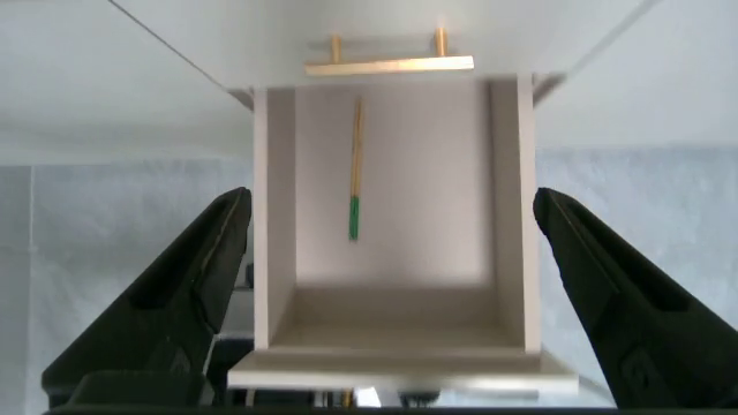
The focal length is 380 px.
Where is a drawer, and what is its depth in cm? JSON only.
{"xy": [416, 294], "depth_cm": 57.7}
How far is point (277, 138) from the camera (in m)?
0.50
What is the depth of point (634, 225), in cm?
89.6
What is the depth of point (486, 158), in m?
0.56
